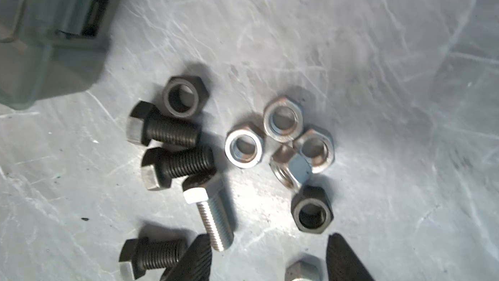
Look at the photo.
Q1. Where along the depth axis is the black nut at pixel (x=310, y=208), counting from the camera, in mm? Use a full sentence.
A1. Measured from the camera, the black nut at pixel (x=310, y=208) is 152 mm away.

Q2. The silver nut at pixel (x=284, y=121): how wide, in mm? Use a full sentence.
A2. The true width of the silver nut at pixel (x=284, y=121) is 23 mm.

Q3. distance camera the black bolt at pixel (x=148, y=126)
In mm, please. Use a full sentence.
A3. The depth of the black bolt at pixel (x=148, y=126) is 144 mm.

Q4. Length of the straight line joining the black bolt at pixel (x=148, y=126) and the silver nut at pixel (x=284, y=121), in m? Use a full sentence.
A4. The straight-line distance between the black bolt at pixel (x=148, y=126) and the silver nut at pixel (x=284, y=121) is 0.081 m.

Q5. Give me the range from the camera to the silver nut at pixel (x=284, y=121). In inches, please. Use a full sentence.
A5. The distance between the lens and the silver nut at pixel (x=284, y=121) is 5.9 in.

